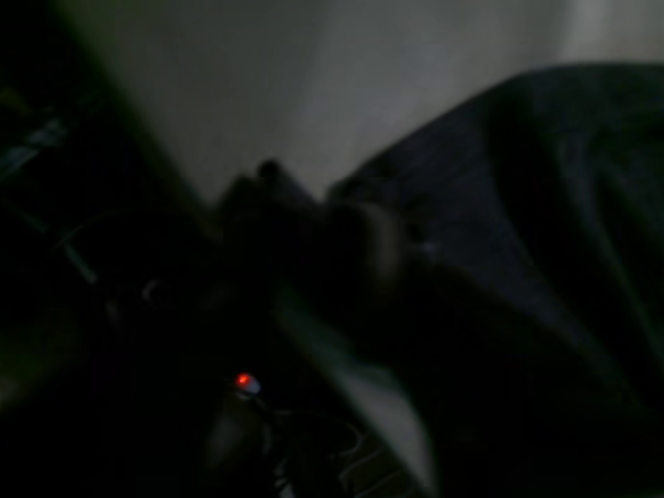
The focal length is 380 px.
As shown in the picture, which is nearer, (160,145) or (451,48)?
(160,145)

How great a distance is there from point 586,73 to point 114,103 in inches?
6.94

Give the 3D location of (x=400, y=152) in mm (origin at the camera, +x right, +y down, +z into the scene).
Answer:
(24, -34, 135)

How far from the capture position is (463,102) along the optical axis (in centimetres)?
14.4

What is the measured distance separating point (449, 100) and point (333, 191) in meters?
0.058

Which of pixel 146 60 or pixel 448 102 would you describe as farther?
pixel 448 102

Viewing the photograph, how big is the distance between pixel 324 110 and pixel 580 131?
0.099 meters

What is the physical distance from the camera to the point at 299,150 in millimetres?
128

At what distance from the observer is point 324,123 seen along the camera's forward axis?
0.130 m

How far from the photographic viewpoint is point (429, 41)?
0.463 feet

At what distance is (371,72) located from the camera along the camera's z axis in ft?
0.443

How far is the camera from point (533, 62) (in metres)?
0.152

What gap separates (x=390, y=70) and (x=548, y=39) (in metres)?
0.072

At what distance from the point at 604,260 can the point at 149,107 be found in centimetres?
17.1

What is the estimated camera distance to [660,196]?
0.157 m

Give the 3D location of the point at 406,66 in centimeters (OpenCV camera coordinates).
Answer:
(2.7, -6.7, 13.9)

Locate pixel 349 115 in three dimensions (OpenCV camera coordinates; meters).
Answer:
(0.006, -0.047, 0.133)

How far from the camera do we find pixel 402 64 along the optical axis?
0.453ft

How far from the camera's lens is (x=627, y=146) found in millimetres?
153

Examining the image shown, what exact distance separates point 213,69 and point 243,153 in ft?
0.094
